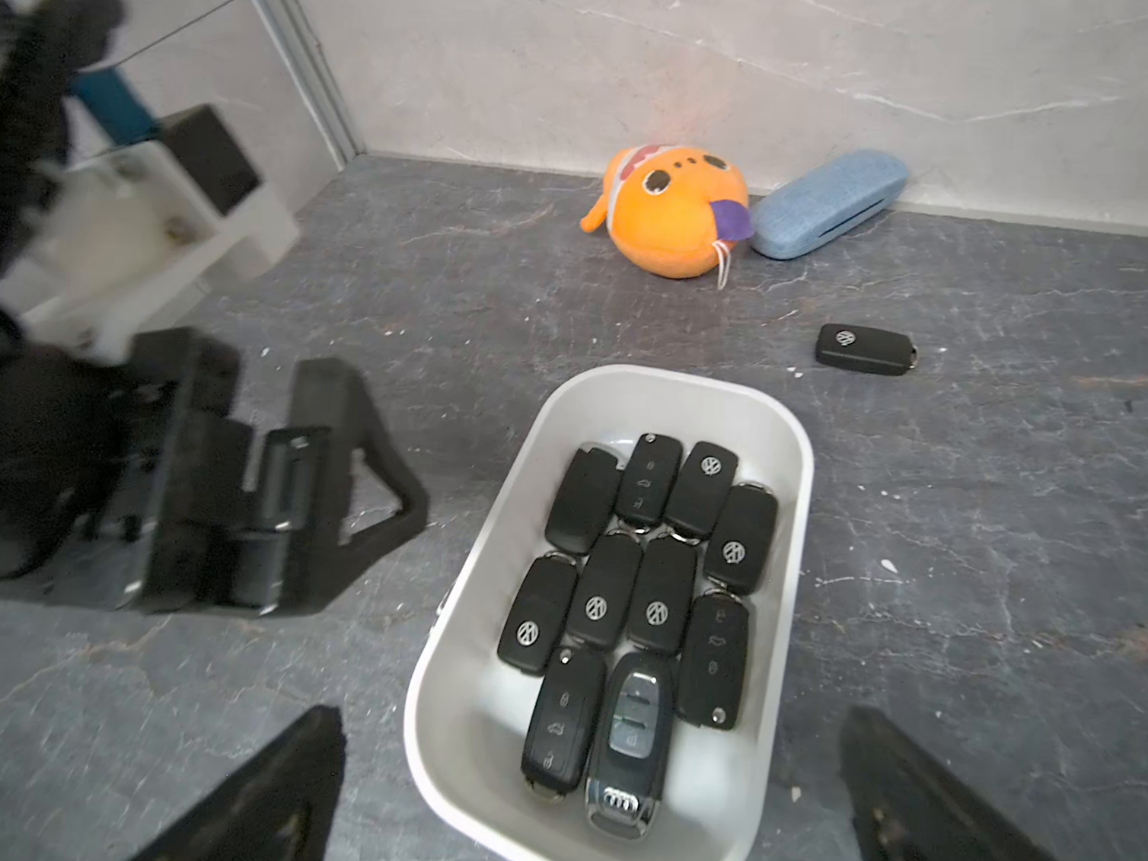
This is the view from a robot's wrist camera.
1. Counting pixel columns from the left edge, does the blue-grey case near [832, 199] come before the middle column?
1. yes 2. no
2
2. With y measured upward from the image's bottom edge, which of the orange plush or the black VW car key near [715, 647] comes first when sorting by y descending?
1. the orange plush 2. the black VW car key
1
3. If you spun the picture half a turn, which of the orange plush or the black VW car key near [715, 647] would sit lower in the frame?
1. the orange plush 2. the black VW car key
1
